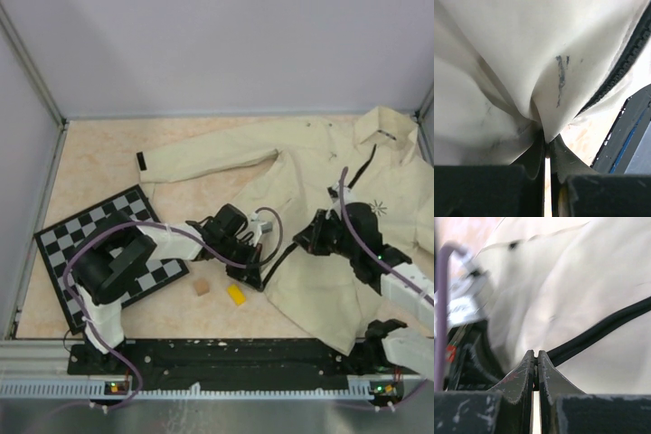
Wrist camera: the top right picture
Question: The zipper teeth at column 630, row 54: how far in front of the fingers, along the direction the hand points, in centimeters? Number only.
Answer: 3.7

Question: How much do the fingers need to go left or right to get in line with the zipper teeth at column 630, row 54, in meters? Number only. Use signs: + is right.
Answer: +0.058

